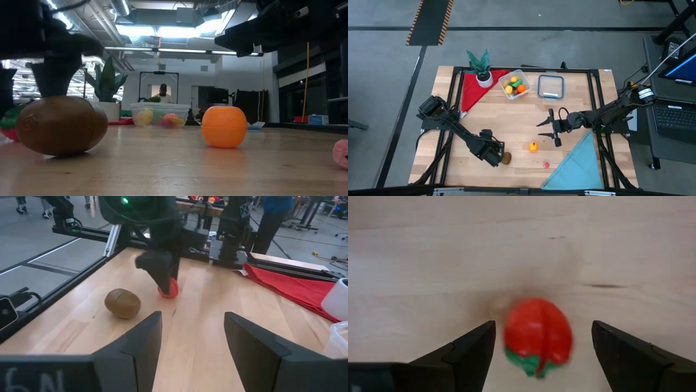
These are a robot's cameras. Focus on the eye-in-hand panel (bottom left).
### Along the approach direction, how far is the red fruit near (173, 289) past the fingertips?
0.273 metres.

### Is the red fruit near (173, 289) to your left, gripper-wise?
Yes.

